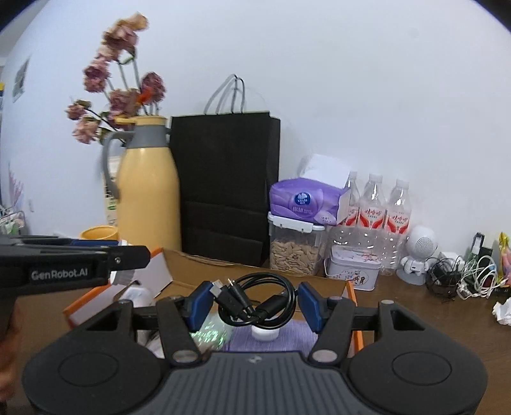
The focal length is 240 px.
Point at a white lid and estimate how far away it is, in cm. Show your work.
Position in the image: (302, 226)
Opposite edges: (267, 218), (320, 231)
Size in the image = sqrt((320 - 267)^2 + (231 - 218)^2) = 55 px
True size ≈ 10.6 cm
Distance = focal length * true size / size in the image = 240 * 10.6 / 55 = 46.3 cm
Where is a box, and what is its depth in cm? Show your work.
Position in the image: (297, 242)
Opposite edges: (270, 240), (324, 251)
Size in the image = sqrt((324 - 270)^2 + (251 - 240)^2) = 55 px
True size ≈ 11.2 cm
Distance = focal length * true size / size in the image = 240 * 11.2 / 55 = 48.9 cm
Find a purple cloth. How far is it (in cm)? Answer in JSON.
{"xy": [295, 336], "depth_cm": 23.4}
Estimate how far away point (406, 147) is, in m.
0.45
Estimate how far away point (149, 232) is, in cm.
42.5
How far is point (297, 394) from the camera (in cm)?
4.2
